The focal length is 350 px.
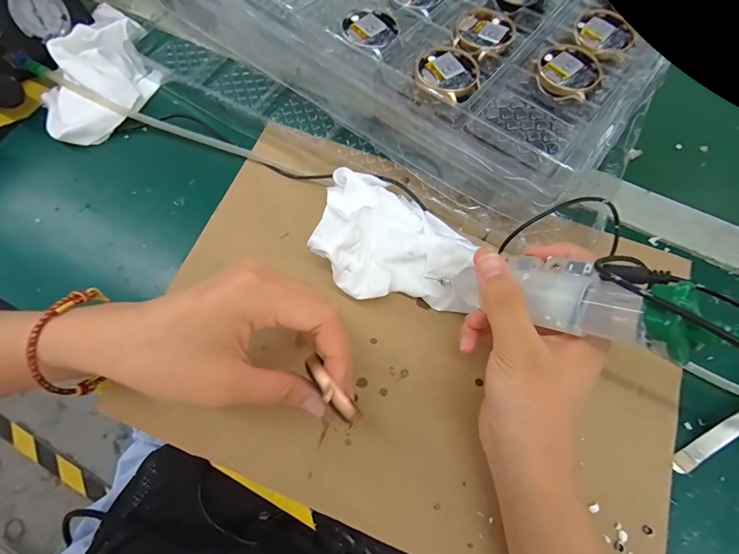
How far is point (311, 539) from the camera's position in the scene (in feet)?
1.040

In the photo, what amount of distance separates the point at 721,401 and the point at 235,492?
399mm

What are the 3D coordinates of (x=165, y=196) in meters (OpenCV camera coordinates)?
(-0.172, -0.067, 0.293)

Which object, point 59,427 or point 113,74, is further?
point 59,427

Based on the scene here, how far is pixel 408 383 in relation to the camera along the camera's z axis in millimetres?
245

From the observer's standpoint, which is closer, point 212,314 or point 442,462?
point 212,314

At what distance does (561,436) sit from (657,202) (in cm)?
23.8

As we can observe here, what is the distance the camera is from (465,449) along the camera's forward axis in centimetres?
23.0

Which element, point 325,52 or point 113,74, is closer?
point 325,52

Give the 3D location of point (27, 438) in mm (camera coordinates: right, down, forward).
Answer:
(-897, 425, 913)

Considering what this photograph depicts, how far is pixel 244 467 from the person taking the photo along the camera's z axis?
0.230m

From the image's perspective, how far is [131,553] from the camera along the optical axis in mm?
294

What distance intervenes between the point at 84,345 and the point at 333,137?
0.778 feet

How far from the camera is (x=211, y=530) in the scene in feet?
1.019

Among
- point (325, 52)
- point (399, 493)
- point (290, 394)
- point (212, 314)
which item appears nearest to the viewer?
point (212, 314)

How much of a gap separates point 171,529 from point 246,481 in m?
0.154

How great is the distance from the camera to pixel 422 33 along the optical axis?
0.262 m

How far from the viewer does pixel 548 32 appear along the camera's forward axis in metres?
0.269

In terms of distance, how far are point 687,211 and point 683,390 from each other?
0.149 meters

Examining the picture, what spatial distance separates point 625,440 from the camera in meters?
0.235

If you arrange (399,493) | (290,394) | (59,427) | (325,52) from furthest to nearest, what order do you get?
(59,427) > (325,52) > (399,493) > (290,394)

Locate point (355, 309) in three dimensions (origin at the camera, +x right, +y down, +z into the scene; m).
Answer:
(-0.011, 0.024, 0.260)

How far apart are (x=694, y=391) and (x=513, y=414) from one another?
174 millimetres
